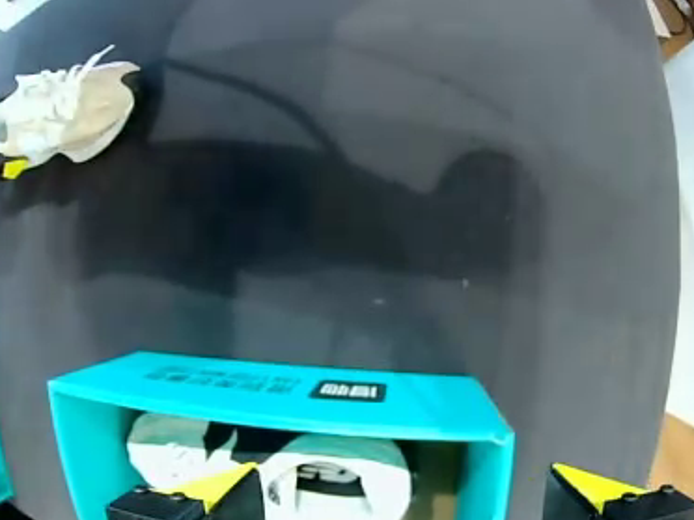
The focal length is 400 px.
> What is the depth separation between the point at column 388, row 451 and the point at column 187, row 60, the farther of the two in centimetres? Roughly is fine.
13
> Depth order question: does the point at column 465, row 494 come after the point at column 221, row 220 going away from the camera?
no
> Quick one: depth of the point at column 234, row 254 in centimetres? Roughly is fine.
38
